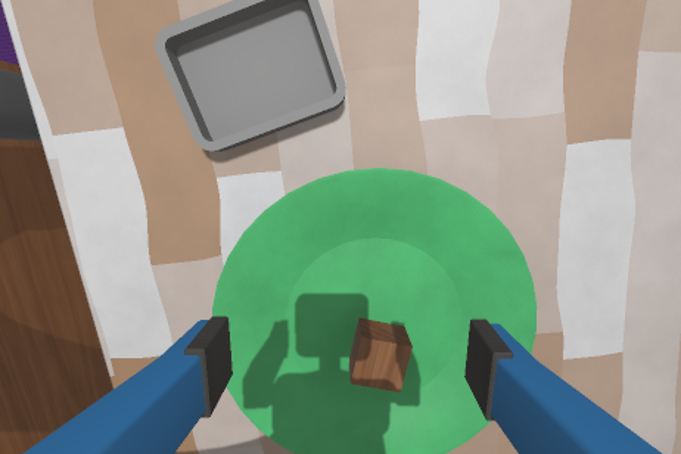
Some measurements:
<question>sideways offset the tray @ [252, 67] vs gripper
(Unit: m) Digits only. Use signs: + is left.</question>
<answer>0.06</answer>
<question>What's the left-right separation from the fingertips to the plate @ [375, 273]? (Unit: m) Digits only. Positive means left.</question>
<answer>-0.02</answer>
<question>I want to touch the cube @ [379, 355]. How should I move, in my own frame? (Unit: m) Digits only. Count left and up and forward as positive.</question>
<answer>[-0.02, -0.08, 0.15]</answer>
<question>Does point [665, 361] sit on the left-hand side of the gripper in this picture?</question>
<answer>No.</answer>
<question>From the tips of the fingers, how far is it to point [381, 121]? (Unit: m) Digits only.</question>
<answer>0.21</answer>
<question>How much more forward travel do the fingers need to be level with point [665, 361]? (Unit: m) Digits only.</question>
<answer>0.20</answer>
